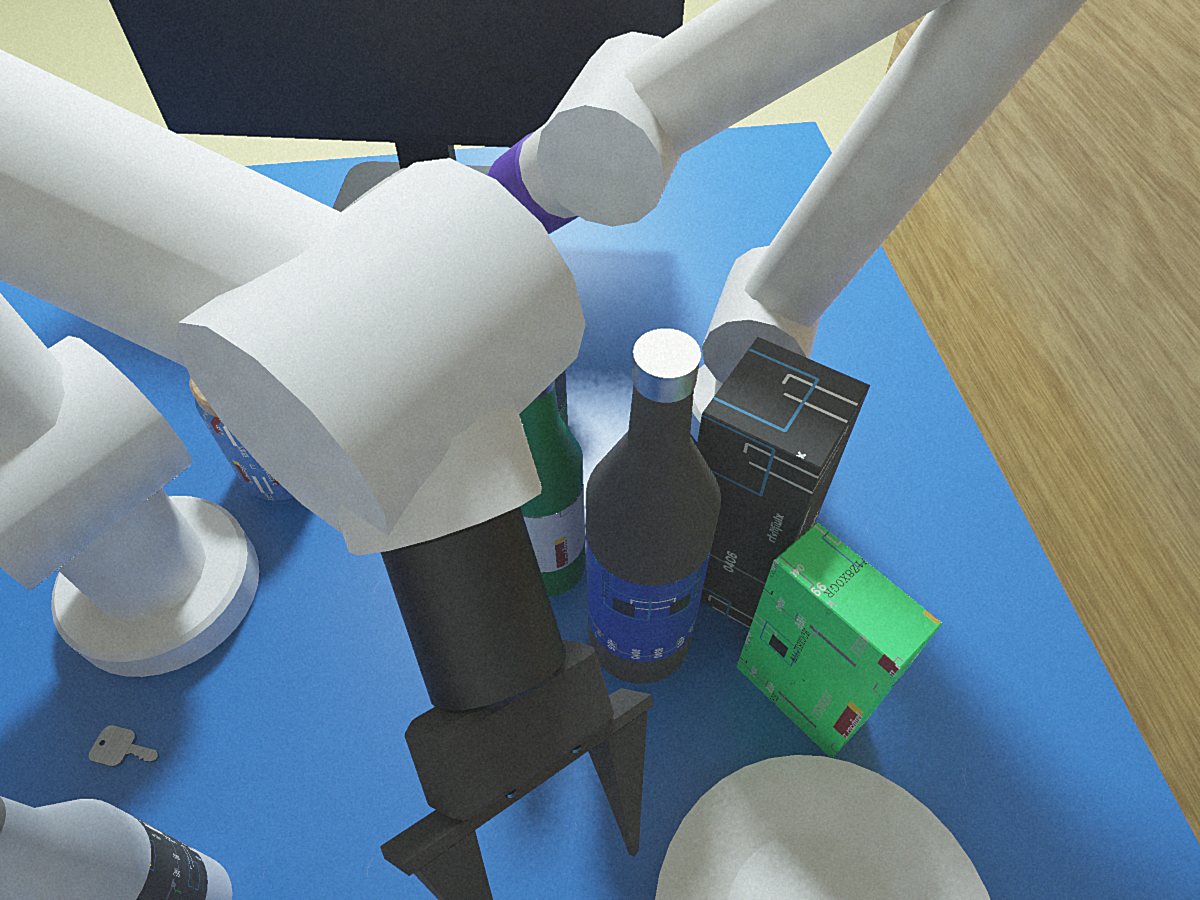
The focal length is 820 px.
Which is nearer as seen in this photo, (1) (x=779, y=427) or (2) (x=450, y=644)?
(2) (x=450, y=644)

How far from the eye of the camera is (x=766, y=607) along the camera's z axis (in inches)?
19.93

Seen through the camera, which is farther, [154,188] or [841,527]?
[841,527]

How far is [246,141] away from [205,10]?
1884mm

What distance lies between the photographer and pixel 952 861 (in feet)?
1.642

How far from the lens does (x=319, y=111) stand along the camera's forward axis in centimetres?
80.6

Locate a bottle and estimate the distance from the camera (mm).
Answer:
(650, 520), 427 mm

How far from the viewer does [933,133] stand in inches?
17.78

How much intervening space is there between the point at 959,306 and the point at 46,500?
83.8cm

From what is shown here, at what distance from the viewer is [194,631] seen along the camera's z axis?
57.4 centimetres

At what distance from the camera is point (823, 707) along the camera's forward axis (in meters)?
0.521

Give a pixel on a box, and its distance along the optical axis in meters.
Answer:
[831,638], 0.466 meters

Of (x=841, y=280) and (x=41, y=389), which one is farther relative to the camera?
(x=841, y=280)

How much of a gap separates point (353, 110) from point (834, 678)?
0.680 m

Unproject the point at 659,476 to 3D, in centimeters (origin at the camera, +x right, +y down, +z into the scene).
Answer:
(3.0, 1.3, 41.3)

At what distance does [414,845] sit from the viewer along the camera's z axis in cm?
30.4

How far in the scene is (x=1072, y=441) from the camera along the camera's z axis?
726 mm

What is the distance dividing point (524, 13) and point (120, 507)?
522mm

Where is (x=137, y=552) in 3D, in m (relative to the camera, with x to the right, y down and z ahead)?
(-0.299, 0.066, 0.530)
